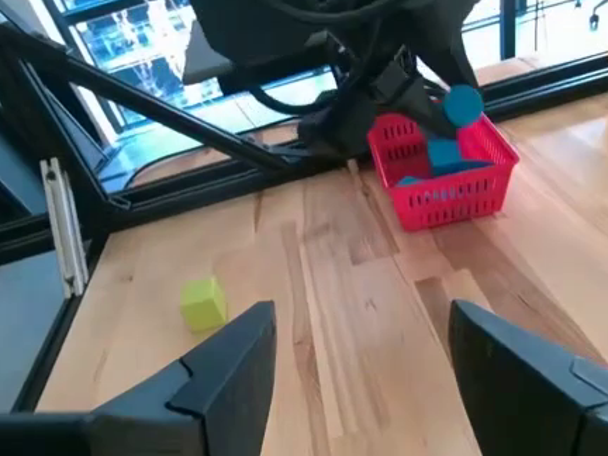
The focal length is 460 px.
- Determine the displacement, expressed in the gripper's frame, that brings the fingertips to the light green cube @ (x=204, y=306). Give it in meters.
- left 0.107 meters, then down 0.121 meters, then forward 0.228 meters
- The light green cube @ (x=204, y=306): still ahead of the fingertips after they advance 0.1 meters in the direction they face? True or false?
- true
